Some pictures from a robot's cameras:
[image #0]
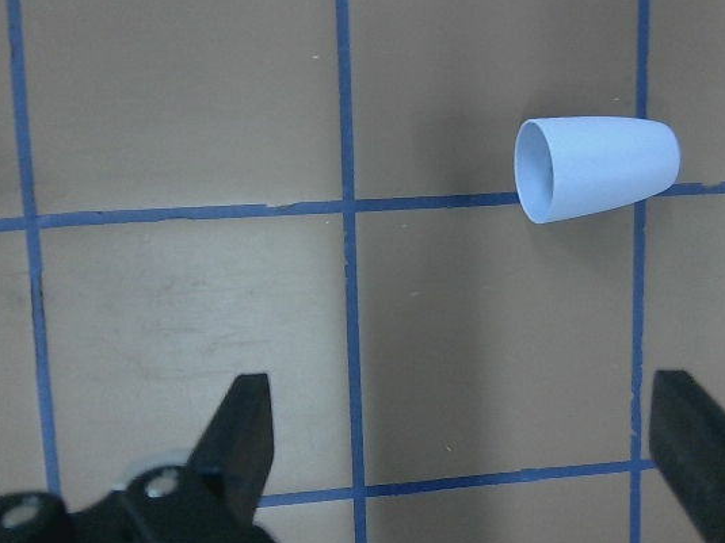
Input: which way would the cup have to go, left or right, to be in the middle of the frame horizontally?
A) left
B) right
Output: A)
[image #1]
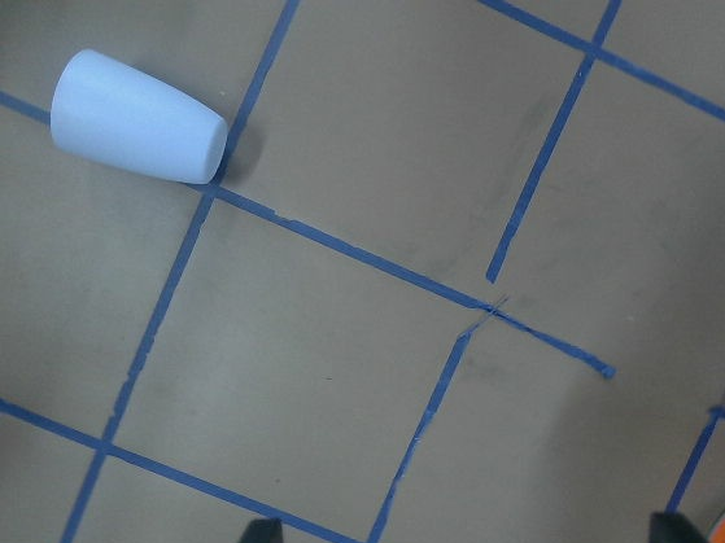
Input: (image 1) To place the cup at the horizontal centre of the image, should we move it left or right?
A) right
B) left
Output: A)
